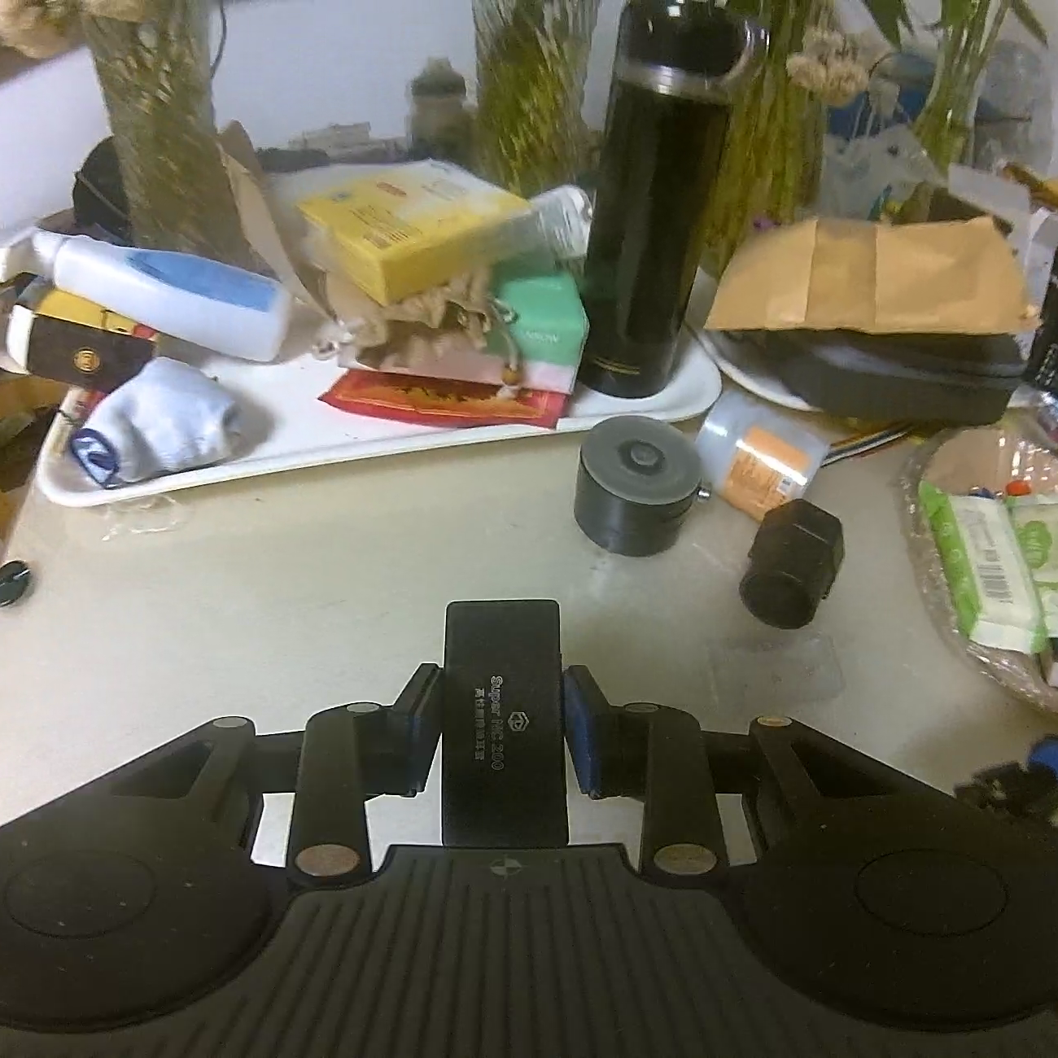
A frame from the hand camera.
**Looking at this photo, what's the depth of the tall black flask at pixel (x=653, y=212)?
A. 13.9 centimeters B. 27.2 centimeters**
B. 27.2 centimeters

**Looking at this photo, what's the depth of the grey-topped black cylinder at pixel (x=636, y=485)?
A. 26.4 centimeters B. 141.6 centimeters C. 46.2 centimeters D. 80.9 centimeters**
A. 26.4 centimeters

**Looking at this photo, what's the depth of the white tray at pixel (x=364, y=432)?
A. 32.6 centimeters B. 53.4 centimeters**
A. 32.6 centimeters

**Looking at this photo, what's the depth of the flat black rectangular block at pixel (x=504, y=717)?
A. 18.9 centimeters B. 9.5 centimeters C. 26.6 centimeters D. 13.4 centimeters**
D. 13.4 centimeters

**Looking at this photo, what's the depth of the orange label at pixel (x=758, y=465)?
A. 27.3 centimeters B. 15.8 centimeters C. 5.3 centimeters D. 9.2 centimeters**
A. 27.3 centimeters

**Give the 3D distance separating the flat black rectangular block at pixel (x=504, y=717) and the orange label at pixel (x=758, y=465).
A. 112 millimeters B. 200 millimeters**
B. 200 millimeters

